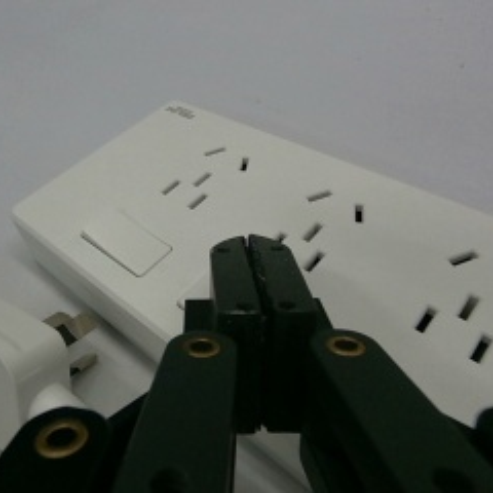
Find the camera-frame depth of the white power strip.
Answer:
approx. 0.124 m
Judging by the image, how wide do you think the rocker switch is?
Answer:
approx. 0.015 m
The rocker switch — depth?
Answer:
approx. 0.135 m
